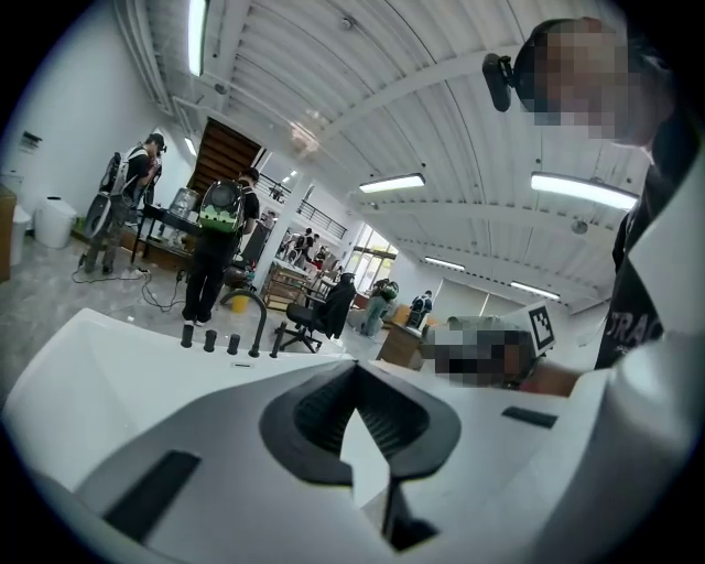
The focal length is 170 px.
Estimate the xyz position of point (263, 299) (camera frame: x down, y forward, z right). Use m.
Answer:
(0.321, 2.670, -1.525)

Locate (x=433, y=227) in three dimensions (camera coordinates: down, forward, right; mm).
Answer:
(-1158, 3331, 1768)

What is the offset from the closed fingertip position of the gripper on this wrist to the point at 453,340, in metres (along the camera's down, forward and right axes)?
(0.015, 0.056, 0.106)

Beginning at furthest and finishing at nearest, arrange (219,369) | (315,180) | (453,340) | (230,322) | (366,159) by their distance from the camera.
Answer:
(315,180), (366,159), (230,322), (219,369), (453,340)

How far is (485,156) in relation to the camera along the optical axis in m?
1.225

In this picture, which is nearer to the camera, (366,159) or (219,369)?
(219,369)

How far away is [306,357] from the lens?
0.860 metres

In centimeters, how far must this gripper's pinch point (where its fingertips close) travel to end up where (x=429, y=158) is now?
241.3

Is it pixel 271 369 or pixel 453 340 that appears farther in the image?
pixel 271 369

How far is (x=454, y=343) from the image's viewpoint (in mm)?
164

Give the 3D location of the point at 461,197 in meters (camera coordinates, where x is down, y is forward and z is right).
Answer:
(-1.218, 2.045, 1.595)

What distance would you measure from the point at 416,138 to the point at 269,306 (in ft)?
10.202

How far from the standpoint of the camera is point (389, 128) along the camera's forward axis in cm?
150.2

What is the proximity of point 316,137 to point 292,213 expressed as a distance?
138.3 centimetres

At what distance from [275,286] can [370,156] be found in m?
2.553

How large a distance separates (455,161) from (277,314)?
127.02 inches

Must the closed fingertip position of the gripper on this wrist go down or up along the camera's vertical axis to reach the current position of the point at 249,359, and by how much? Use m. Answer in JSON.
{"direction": "down", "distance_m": 0.294}

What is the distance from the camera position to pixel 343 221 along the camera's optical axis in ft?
16.320

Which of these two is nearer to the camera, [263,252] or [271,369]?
[271,369]

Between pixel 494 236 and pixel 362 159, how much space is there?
2619 mm

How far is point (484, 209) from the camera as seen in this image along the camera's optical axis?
1.879 meters

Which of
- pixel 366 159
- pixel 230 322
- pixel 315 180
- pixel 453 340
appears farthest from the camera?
pixel 315 180

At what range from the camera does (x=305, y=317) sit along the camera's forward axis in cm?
174.9

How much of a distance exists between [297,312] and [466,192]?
2.703 meters

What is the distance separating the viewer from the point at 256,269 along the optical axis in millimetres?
2844

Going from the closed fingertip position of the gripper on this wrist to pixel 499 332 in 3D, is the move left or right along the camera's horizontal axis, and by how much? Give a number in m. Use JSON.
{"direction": "right", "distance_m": 0.159}

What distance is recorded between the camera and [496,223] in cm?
208.5
